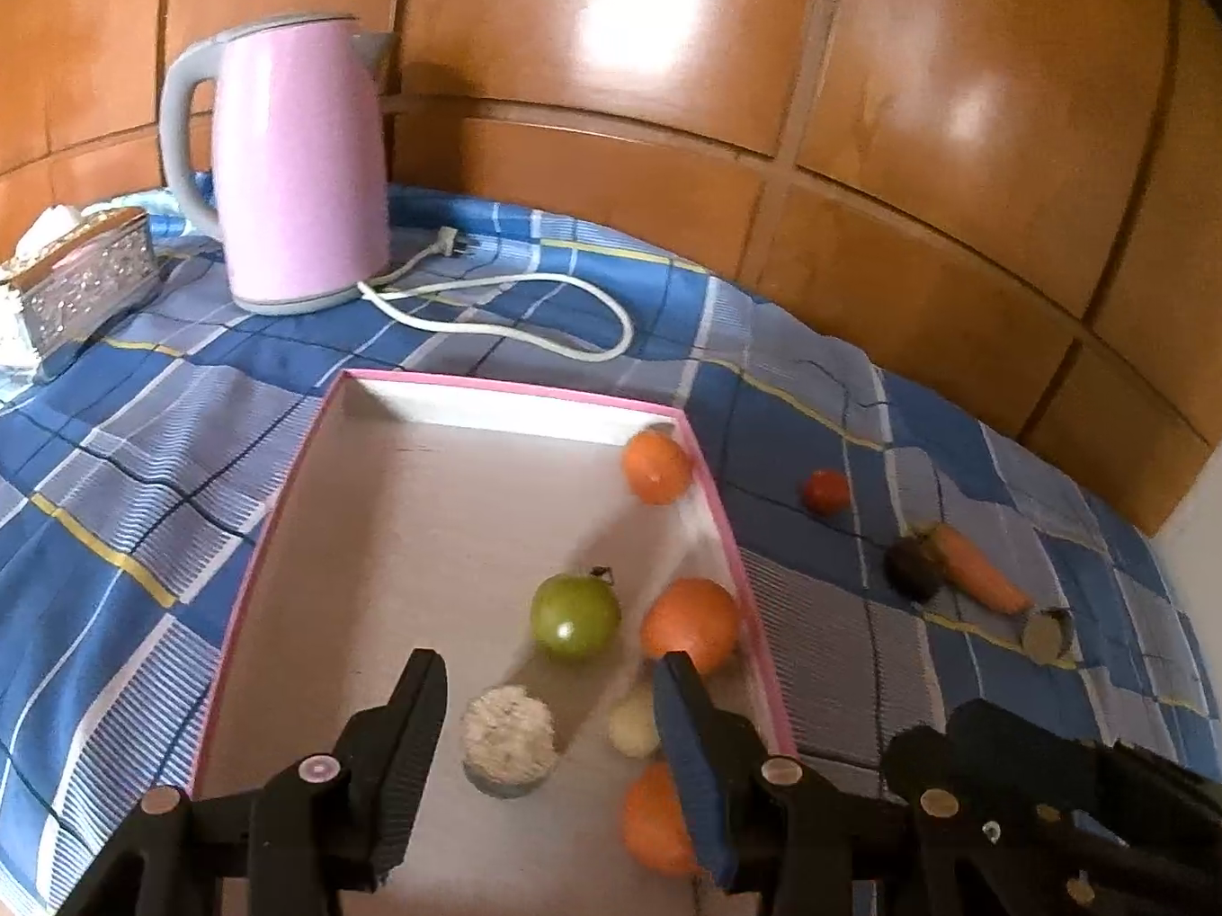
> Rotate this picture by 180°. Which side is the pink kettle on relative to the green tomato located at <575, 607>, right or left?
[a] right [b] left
[a] right
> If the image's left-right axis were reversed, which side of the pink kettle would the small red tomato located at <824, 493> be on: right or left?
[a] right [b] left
[b] left
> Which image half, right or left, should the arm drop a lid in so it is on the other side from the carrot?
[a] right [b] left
[b] left
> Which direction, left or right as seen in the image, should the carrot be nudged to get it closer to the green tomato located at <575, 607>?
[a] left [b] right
[a] left
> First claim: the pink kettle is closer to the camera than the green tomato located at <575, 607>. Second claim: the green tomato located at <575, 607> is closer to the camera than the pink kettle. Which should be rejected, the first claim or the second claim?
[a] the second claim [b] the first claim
[b] the first claim
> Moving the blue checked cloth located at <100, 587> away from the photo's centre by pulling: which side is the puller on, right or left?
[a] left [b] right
[a] left
